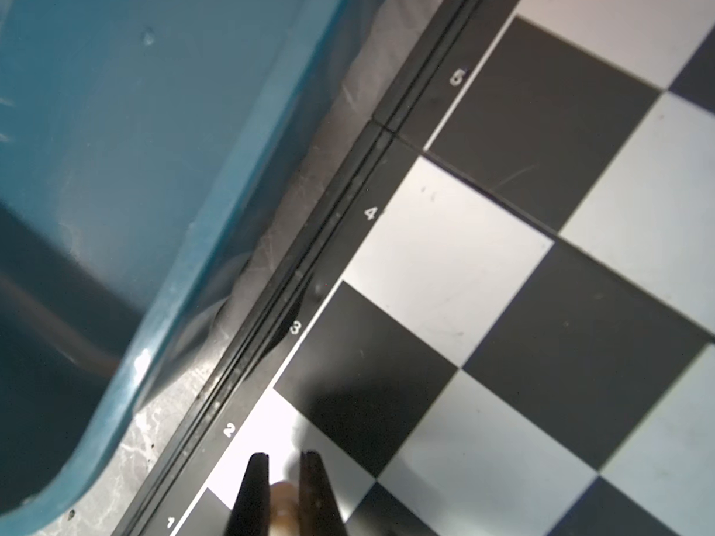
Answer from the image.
[request] Estimate the camera's range to the spot at pixel [490, 34].
[reply] 10.0 centimeters
[request] Estimate the camera's range to the spot at pixel [148, 446].
[reply] 13.7 centimeters
[request] Estimate the camera's range to the spot at pixel [714, 347].
[reply] 10.1 centimeters
[request] Estimate the camera's range to the spot at pixel [442, 394].
[reply] 10.6 centimeters
[request] Estimate the camera's range to the spot at pixel [552, 343].
[reply] 10.3 centimeters
[request] Estimate the camera's range to the spot at pixel [447, 10].
[reply] 9.9 centimeters
